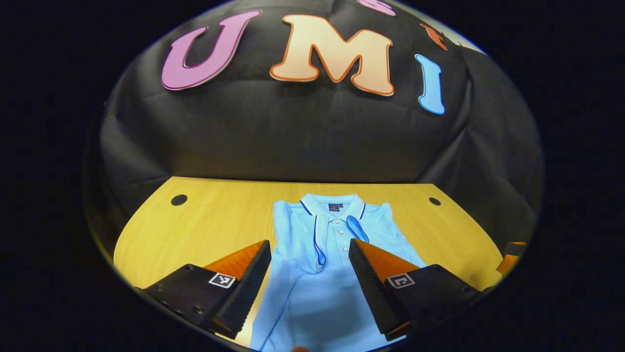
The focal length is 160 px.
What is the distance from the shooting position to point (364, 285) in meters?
0.087

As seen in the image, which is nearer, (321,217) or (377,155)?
(321,217)

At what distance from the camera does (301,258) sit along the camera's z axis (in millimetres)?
219

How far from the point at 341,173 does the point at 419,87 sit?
42.5cm

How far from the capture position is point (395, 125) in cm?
39.3

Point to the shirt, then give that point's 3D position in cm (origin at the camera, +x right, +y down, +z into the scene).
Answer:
[337, 254], at (4.4, 15.1, 23.9)

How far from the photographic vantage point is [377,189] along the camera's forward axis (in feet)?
1.541

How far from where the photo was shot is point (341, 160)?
43.8cm

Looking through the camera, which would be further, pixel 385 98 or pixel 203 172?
pixel 203 172

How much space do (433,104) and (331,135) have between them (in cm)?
41.1

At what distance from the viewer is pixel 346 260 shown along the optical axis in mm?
228

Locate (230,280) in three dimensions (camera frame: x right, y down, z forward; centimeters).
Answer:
(-4.7, 6.7, 6.2)

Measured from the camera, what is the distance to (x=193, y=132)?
30.7 cm

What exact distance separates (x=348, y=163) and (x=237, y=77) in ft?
1.319

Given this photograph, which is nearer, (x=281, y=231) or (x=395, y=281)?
(x=395, y=281)

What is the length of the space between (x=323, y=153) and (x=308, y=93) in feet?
0.599

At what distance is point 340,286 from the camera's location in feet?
0.593

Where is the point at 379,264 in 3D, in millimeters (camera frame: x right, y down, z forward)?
(49, 72, 91)
